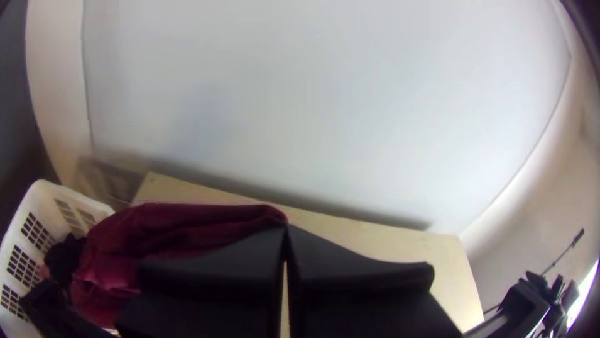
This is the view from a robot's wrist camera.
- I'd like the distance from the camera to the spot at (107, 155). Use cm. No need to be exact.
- The depth at the spot at (107, 155) is 55 cm.
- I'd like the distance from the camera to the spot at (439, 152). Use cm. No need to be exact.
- The depth at the spot at (439, 152) is 61 cm.
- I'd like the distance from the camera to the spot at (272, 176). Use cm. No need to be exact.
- The depth at the spot at (272, 176) is 64 cm.
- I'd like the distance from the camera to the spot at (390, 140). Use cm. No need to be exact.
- The depth at the spot at (390, 140) is 57 cm.
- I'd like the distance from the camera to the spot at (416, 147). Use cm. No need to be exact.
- The depth at the spot at (416, 147) is 59 cm.
